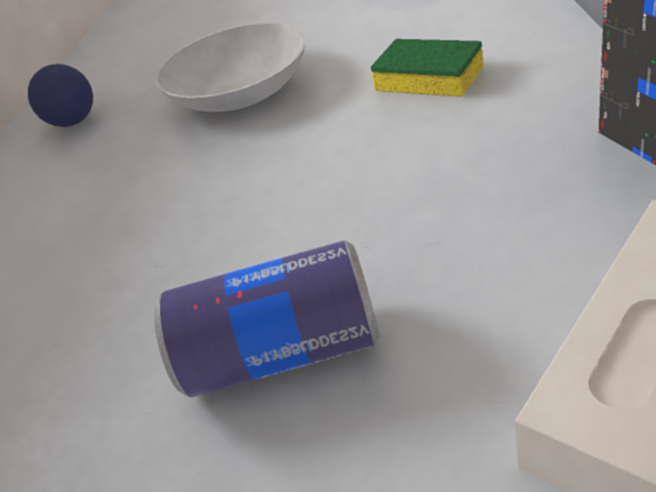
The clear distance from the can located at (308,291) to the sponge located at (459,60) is 25 cm.
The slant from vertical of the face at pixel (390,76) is 1 deg.
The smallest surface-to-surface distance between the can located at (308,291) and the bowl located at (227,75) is 27 cm.
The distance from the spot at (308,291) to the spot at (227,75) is 44 cm.
